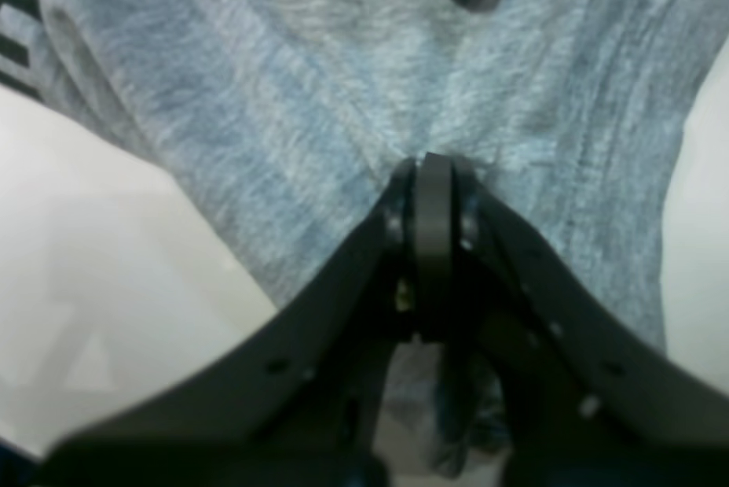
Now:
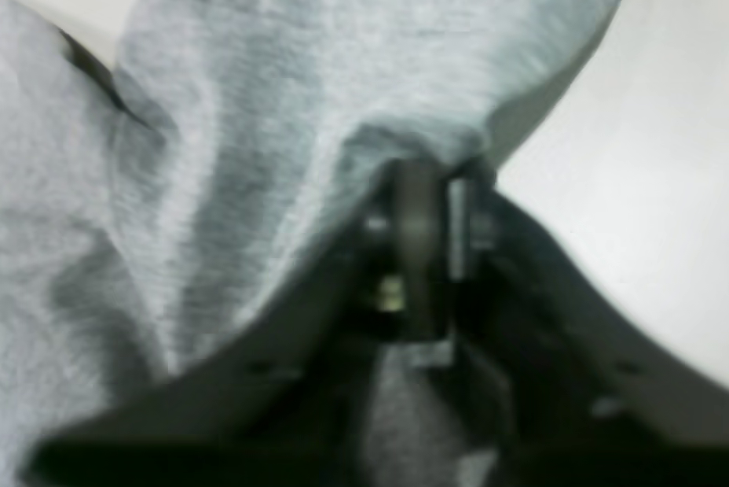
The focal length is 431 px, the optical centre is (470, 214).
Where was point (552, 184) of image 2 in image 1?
out of view
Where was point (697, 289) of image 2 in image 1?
out of view
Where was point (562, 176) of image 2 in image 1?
out of view
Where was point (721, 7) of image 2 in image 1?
out of view
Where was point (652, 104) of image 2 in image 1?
out of view
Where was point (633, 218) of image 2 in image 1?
out of view
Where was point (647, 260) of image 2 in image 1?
out of view
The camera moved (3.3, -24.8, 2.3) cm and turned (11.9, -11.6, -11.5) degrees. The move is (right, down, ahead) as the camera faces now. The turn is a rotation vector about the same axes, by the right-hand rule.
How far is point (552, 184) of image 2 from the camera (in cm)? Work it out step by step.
Match in image 1: out of view, so can't triangulate
Depth by eye ≈ 11.2 cm
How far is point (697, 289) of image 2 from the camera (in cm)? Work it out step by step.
Match in image 1: out of view, so can't triangulate
Depth by eye ≈ 10.4 cm
